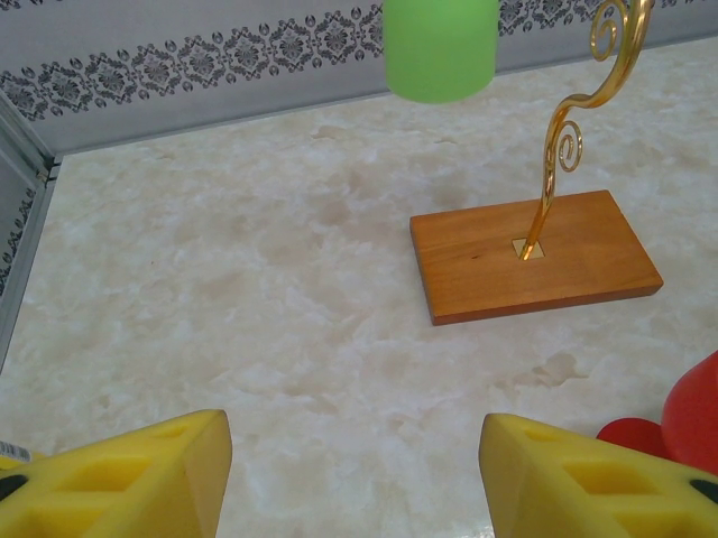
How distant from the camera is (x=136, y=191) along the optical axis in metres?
0.55

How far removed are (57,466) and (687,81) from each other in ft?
2.52

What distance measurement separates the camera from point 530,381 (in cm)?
37.8

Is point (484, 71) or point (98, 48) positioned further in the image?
point (98, 48)

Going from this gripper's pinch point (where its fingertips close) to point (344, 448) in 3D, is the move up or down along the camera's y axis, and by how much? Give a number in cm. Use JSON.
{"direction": "down", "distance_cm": 11.0}

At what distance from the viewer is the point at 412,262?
457 mm

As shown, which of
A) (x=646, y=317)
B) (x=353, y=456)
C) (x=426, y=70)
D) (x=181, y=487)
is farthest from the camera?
(x=646, y=317)

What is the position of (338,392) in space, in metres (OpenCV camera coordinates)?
(-0.012, 0.105, 0.388)

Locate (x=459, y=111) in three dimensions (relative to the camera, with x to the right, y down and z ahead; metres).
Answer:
(0.144, -0.215, 0.585)

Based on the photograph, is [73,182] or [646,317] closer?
[646,317]

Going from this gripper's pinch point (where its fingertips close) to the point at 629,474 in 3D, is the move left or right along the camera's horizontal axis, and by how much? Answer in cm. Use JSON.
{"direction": "right", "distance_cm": 4.2}

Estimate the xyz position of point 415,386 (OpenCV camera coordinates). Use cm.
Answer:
(5.6, 9.9, 38.5)

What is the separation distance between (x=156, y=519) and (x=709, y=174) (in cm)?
62.3

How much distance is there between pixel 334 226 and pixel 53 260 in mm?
326

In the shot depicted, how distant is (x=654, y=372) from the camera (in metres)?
0.37

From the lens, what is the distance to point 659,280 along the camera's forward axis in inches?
15.65

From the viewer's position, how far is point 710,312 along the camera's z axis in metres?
0.40

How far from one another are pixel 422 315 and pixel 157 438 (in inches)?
14.18

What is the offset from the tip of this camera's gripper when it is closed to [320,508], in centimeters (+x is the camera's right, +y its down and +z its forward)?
(-2.5, 14.7, 24.4)

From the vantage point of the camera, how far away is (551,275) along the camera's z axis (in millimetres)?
412

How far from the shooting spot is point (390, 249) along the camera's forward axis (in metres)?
0.47

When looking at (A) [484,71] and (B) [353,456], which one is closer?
(A) [484,71]

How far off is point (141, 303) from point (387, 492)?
306 mm

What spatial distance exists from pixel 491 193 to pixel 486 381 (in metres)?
0.22

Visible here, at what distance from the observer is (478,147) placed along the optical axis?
1.786 ft

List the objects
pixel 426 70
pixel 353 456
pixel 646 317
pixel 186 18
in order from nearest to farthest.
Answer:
pixel 426 70
pixel 353 456
pixel 646 317
pixel 186 18

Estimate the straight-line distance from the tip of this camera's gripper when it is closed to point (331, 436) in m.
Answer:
0.29
